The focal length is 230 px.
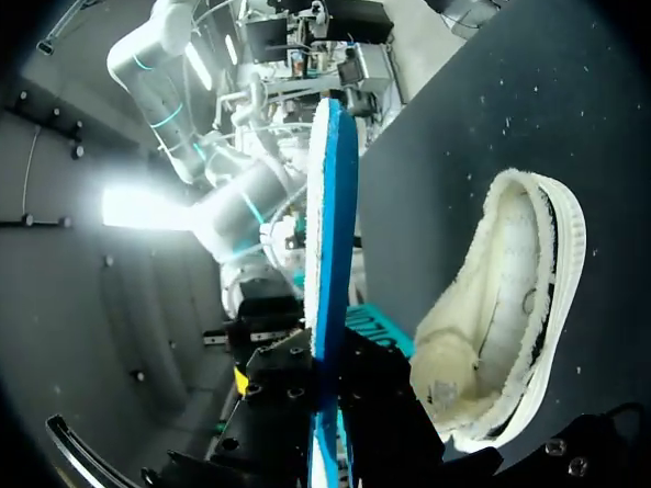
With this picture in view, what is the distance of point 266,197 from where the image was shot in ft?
1.090

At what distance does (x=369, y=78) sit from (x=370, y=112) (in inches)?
21.72

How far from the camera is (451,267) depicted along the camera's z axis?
0.842 ft

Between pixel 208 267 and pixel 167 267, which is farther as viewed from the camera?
pixel 208 267

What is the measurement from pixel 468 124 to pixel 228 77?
5877 millimetres

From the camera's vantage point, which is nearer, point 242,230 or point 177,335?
point 242,230

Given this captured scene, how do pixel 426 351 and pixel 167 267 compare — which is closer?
pixel 426 351

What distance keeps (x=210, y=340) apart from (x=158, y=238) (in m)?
3.558

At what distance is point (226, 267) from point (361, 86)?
1.823 metres

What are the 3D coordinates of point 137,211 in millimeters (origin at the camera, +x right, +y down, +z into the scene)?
(-1733, -308, 1611)

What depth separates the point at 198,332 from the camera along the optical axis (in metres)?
3.623

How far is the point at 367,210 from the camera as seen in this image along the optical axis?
59.6 cm

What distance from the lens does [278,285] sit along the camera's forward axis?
0.268 meters

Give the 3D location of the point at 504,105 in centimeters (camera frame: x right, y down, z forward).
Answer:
(15.0, -11.7, 12.4)

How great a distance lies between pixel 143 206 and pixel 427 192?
7.746 feet

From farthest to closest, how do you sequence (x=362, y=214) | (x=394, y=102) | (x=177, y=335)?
1. (x=177, y=335)
2. (x=394, y=102)
3. (x=362, y=214)

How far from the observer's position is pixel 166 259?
2.995m

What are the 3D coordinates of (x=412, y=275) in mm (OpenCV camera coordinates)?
(147, 54, 372)

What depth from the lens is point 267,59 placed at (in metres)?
1.655

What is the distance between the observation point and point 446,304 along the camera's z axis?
0.150 meters

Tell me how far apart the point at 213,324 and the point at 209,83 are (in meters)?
4.945

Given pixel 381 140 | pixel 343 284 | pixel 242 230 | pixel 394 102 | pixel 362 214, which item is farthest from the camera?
pixel 394 102

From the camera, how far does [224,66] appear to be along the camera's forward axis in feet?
12.424
